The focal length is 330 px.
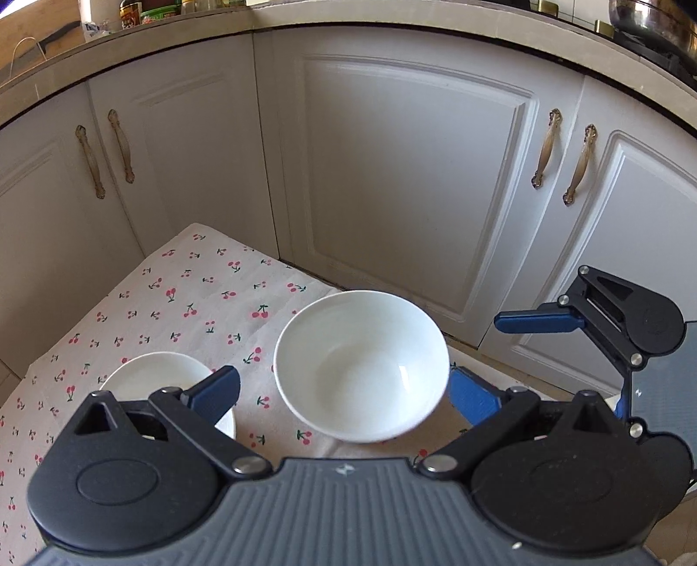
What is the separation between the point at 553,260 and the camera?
505 mm

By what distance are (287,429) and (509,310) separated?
57.8 cm

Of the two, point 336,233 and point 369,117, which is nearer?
point 369,117

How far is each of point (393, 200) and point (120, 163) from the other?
53.4 cm

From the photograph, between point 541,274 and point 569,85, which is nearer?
point 569,85

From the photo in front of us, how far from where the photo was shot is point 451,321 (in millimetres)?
772

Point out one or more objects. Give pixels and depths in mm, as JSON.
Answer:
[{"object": "white bowl", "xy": [362, 366], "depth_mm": 248}]

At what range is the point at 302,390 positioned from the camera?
21.5cm

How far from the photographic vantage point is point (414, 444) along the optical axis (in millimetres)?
206

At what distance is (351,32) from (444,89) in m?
0.194

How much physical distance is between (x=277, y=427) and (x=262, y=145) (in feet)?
2.316

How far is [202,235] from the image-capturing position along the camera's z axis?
1.175ft

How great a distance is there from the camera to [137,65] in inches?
13.95

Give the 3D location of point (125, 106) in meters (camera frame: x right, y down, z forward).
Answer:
(-0.367, -0.311, 0.382)

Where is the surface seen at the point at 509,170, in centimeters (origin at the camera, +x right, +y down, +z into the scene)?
(27.6, -20.4, 46.6)

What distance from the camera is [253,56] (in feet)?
1.812

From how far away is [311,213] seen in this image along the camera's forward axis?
0.807m

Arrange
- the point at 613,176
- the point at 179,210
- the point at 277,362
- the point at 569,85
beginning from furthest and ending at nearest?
the point at 179,210 → the point at 613,176 → the point at 569,85 → the point at 277,362
